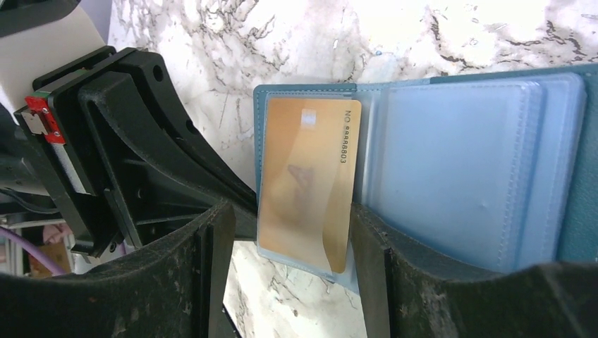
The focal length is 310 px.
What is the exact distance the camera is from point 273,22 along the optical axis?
197mm

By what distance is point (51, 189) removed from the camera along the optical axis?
13.8 centimetres

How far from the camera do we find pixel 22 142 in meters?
0.123

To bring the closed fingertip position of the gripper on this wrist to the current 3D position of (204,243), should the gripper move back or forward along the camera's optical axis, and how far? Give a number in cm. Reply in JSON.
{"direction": "back", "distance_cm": 4.6}

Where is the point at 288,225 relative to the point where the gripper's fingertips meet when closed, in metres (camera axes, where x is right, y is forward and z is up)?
(-0.001, 0.015, -0.010)

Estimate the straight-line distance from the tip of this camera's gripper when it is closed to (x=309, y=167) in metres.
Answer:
0.023

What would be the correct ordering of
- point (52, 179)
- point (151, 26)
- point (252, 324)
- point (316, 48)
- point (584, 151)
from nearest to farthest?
point (584, 151), point (52, 179), point (316, 48), point (252, 324), point (151, 26)

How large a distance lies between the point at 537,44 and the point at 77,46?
18.3 centimetres

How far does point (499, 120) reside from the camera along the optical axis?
0.095m

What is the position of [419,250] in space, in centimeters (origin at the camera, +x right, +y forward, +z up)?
(3.3, 8.5, -2.2)

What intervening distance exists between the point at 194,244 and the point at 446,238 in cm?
8.8

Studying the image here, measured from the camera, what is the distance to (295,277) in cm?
19.0

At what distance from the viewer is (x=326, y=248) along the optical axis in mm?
152

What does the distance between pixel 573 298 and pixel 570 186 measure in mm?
77

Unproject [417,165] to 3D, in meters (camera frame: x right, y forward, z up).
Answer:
(0.045, 0.117, 0.002)

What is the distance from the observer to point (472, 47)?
0.375ft

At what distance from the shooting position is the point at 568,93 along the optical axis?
84 mm

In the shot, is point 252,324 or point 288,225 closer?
point 288,225

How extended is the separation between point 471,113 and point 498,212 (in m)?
0.033

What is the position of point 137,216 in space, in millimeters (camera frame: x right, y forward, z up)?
(-87, 163, -24)

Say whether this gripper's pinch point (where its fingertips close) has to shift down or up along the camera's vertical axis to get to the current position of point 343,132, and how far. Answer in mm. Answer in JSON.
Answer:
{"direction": "up", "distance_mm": 37}

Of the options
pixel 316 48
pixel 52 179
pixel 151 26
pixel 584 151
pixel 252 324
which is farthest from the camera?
pixel 151 26

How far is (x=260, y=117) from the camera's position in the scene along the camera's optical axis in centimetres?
16.8

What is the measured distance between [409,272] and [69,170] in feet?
0.469

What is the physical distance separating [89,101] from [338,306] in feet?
0.500

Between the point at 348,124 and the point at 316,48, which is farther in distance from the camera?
the point at 316,48

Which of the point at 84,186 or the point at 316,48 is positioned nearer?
the point at 84,186
